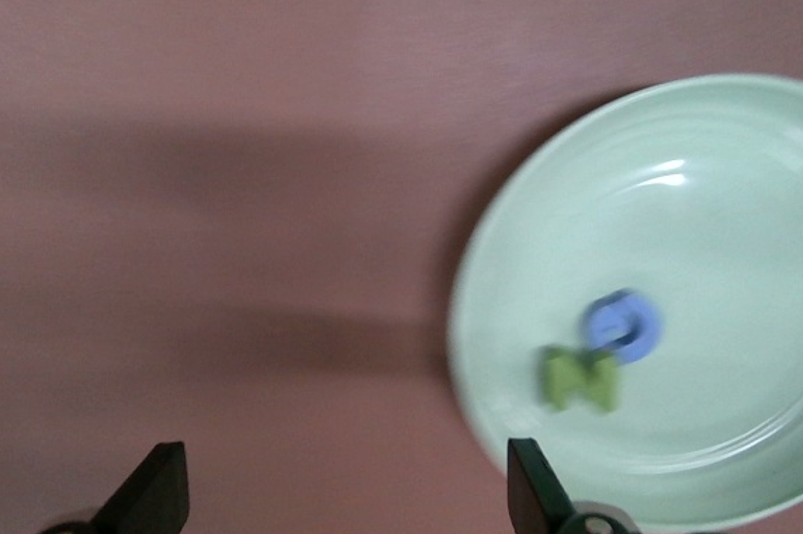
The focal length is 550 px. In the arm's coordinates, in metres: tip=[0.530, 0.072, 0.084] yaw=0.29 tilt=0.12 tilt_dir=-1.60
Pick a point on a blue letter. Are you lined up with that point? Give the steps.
Blue letter: at (623, 328)
Spot straight below the gripper: (364, 337)
Offset right in the picture ≈ 0.114 m
Offset up in the picture ≈ 0.008 m
Picture right, in the arm's axes = (cos(yaw), sin(yaw)) = (cos(0.29), sin(0.29)) = (0.958, 0.286)
Picture up, in the arm's axes = (-sin(yaw), cos(yaw)) = (-0.286, 0.958)
Move = offset right * picture right + offset up * picture up = 0.114 * (0.958, 0.286) + 0.008 * (-0.286, 0.958) = (0.107, 0.040) m
Target = tip + move = (0.530, 0.072) + (0.107, 0.040) = (0.637, 0.112) m
Distance to move = sqrt(0.107^2 + 0.040^2) = 0.114 m
Lined up (within 0.02 m)? 0.114 >= 0.02, so no
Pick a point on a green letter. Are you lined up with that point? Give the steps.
Green letter: at (580, 380)
Spot straight below the gripper: (364, 337)
Offset right in the picture ≈ 0.095 m
Offset up in the picture ≈ -0.015 m
Picture right, in the arm's axes = (cos(yaw), sin(yaw)) = (cos(0.29), sin(0.29)) = (0.958, 0.286)
Picture up, in the arm's axes = (-sin(yaw), cos(yaw)) = (-0.286, 0.958)
Move = offset right * picture right + offset up * picture up = 0.095 * (0.958, 0.286) + (-0.015) * (-0.286, 0.958) = (0.095, 0.013) m
Target = tip + move = (0.530, 0.072) + (0.095, 0.013) = (0.625, 0.085) m
Distance to move = sqrt(0.095^2 + 0.013^2) = 0.096 m
Lined up (within 0.02 m)? 0.096 >= 0.02, so no
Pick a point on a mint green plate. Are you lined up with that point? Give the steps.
Mint green plate: at (717, 193)
Spot straight below the gripper: (364, 337)
Offset right in the picture ≈ 0.150 m
Offset up in the picture ≈ 0.066 m
Picture right, in the arm's axes = (cos(yaw), sin(yaw)) = (cos(0.29), sin(0.29)) = (0.958, 0.286)
Picture up, in the arm's axes = (-sin(yaw), cos(yaw)) = (-0.286, 0.958)
Move = offset right * picture right + offset up * picture up = 0.150 * (0.958, 0.286) + 0.066 * (-0.286, 0.958) = (0.125, 0.106) m
Target = tip + move = (0.530, 0.072) + (0.125, 0.106) = (0.655, 0.178) m
Distance to move = sqrt(0.125^2 + 0.106^2) = 0.164 m
Lined up (within 0.02 m)? 0.164 >= 0.02, so no
